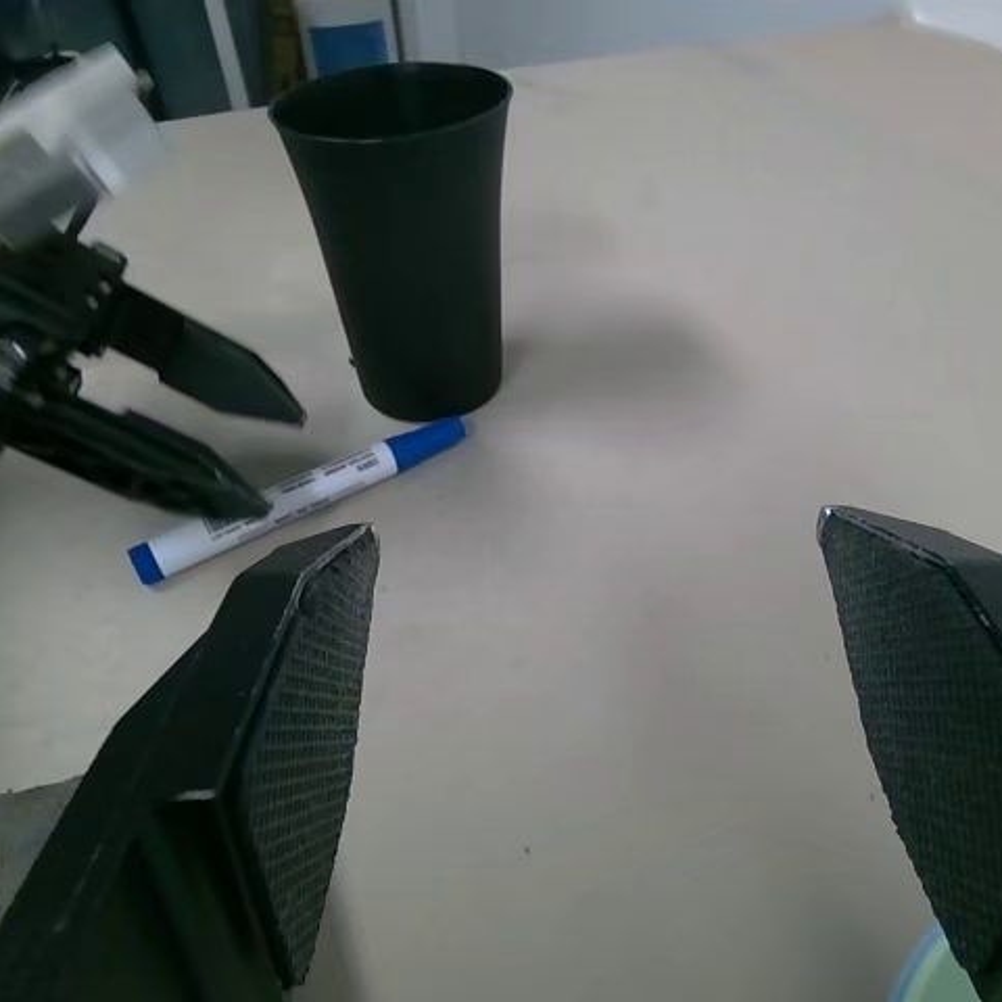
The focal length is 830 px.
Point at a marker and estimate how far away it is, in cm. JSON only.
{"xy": [303, 493], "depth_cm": 28.9}
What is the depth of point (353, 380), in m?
0.355
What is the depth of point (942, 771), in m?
0.074
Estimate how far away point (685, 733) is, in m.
0.215
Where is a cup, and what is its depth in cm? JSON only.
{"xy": [395, 230], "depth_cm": 27.3}
